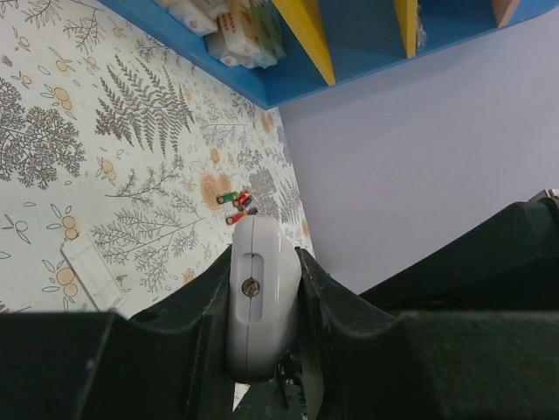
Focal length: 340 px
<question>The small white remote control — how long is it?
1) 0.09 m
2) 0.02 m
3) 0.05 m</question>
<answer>3)</answer>
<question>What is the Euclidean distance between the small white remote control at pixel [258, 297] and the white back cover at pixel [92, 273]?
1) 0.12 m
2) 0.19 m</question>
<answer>2)</answer>
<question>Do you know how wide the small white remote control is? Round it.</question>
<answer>0.02 m</answer>
